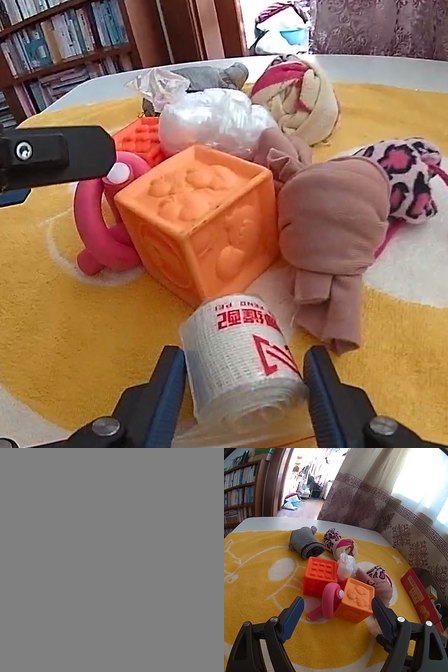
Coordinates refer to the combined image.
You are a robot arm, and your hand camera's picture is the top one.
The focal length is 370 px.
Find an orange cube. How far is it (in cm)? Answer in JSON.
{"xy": [200, 221], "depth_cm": 14.1}
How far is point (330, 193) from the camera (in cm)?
13.9
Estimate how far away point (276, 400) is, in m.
0.104
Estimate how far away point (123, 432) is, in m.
0.076
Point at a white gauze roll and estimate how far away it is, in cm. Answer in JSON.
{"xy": [241, 362], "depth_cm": 10.7}
